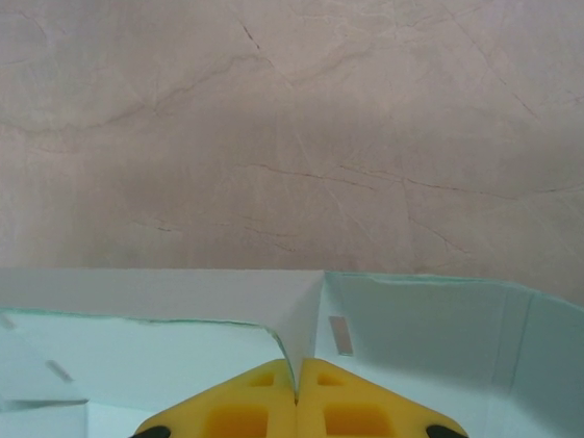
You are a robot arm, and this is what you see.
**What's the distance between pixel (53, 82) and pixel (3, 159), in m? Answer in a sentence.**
Pixel (3, 159) lies at a distance from pixel (53, 82) of about 0.065 m.

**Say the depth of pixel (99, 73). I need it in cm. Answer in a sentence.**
Pixel (99, 73) has a depth from the camera of 26.0 cm.

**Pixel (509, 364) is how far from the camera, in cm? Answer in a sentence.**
In camera coordinates, pixel (509, 364) has a depth of 15.9 cm.

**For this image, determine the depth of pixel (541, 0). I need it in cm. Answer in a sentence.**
The depth of pixel (541, 0) is 17.1 cm.

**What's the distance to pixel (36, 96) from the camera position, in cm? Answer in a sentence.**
Pixel (36, 96) is at a depth of 27.9 cm.

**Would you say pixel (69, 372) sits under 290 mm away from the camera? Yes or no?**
Yes.

